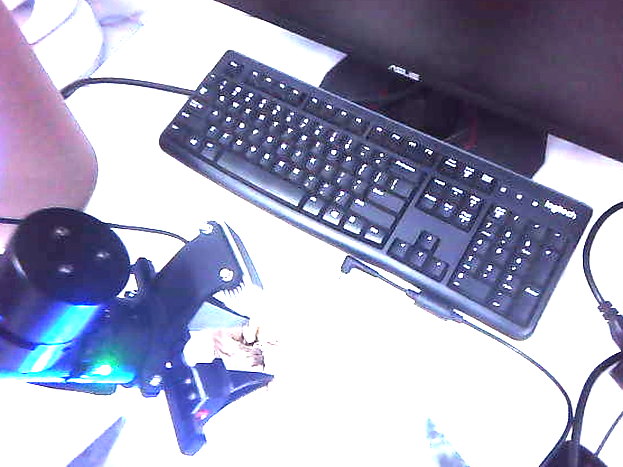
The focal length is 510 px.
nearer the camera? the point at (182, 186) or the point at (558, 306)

The point at (558, 306) is in front.

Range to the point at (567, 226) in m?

0.482 m or so.

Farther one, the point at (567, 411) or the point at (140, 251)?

Probably the point at (140, 251).

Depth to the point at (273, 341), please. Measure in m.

Somewhere near 0.476 m.

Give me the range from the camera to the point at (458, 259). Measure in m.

Somewhere near 0.485 m.

